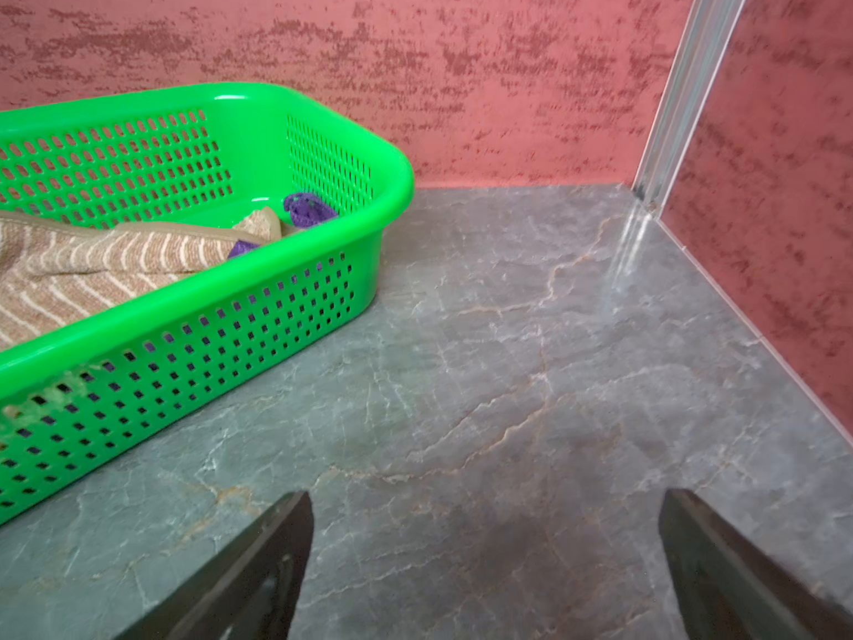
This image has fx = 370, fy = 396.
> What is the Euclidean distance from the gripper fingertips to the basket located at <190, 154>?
about 39.2 cm
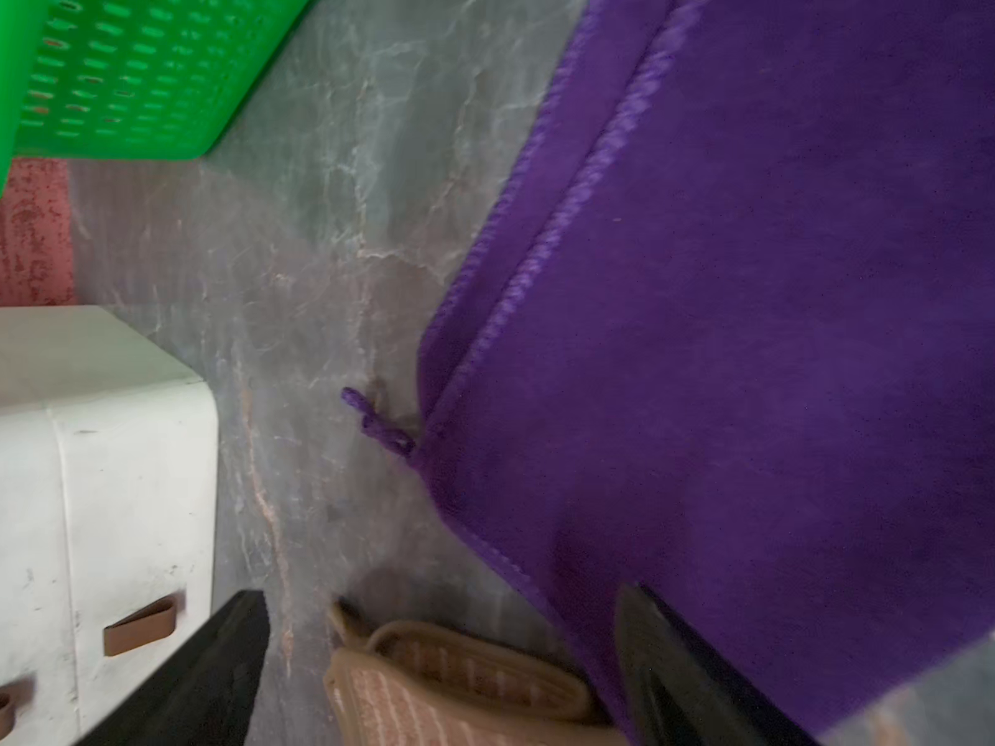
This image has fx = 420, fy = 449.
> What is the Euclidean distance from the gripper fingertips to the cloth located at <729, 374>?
about 9.4 cm
